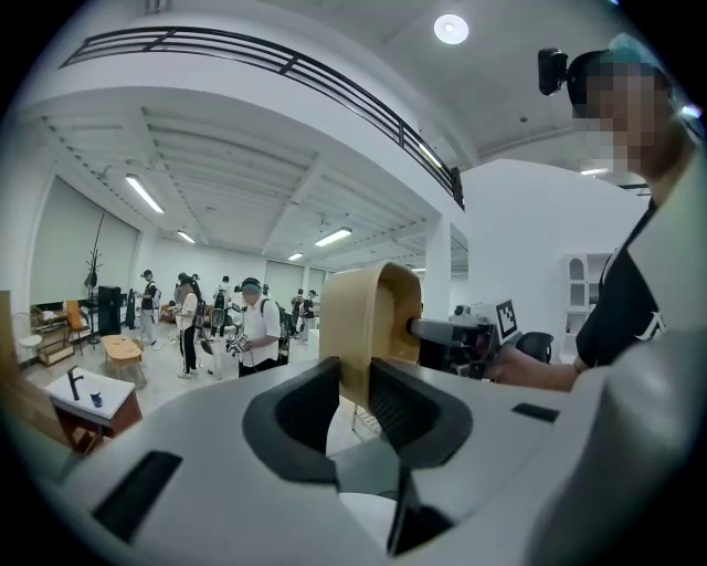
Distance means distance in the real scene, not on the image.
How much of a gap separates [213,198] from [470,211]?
4.30m

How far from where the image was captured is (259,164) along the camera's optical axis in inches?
58.86

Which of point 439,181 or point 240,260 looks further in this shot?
point 240,260

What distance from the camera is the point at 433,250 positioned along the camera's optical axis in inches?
76.34

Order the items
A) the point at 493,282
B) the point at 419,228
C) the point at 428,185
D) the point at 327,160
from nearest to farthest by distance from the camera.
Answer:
the point at 327,160, the point at 428,185, the point at 493,282, the point at 419,228

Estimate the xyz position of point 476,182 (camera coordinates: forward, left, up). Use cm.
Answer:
(228.4, -215.1, 172.5)

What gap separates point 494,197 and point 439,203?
1.34 m

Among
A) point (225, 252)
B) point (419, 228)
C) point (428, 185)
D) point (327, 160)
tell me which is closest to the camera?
point (327, 160)

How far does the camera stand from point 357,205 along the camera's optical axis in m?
2.34

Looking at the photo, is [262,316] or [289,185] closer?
[262,316]

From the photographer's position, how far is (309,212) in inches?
105.46

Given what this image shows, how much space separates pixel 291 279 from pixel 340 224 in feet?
8.58

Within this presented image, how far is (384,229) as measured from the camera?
123.00 inches

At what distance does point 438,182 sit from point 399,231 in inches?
48.53

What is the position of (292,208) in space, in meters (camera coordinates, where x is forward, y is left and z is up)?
(2.201, 0.876, 1.045)

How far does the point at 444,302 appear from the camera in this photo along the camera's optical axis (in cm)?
181.4

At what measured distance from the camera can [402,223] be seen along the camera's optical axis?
279.3 cm

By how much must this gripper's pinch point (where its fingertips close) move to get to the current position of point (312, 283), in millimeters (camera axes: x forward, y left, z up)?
(4656, 1213, -9)

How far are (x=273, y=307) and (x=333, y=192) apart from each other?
1622 millimetres

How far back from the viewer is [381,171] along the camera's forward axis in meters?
1.28

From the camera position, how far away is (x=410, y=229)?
2804 mm

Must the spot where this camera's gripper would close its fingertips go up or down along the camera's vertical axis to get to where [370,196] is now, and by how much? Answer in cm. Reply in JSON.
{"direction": "up", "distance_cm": 119.2}

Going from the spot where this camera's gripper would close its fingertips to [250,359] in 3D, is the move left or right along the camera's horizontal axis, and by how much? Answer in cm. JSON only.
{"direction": "left", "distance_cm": 99.2}

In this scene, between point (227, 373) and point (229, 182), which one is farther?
point (227, 373)

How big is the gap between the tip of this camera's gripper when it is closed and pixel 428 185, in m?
2.11

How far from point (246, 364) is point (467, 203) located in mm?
3839

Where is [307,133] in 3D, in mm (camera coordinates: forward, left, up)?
(919, 320, 1036)
